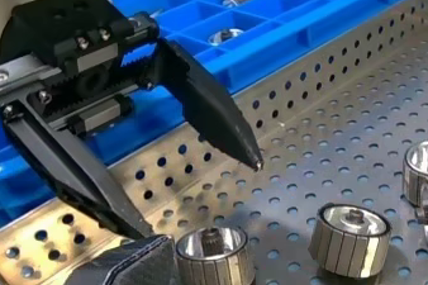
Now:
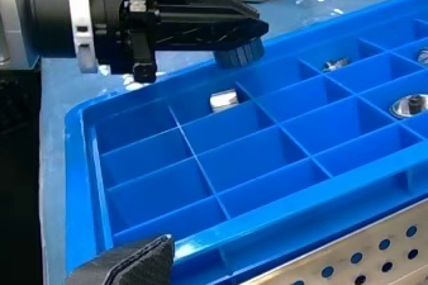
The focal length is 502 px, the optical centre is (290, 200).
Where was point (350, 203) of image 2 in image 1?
hidden
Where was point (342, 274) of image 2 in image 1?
[193, 151]
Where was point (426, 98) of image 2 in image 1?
[233, 31]
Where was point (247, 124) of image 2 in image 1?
hidden
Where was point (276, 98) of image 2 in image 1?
hidden
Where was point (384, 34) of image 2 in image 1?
out of view
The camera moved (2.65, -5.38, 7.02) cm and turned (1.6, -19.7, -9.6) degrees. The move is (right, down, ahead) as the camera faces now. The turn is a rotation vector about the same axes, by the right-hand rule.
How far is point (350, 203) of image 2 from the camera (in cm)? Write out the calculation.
Same point in image 1: hidden, so can't triangulate
Depth by eye ≈ 22.1 cm
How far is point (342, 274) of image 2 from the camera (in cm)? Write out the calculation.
Same point in image 1: (193, 151)
Lens distortion: small
Corrected for the turn = (193, 151) rotated by (-1.6, 19.7, 9.6) degrees = (375, 164)
Shift in y = 164 - 274 = -110 px
Pixels from centre = 164 - 200 = -36 px
Depth = (focal length * move down - pixels from centre * move ahead) / shift = (502 * (-5.38) - (-36) * 7.02) / (-110) = (-2700.76 - (-252.72)) / (-110) = -2448.04 / (-110) = 22.3 cm
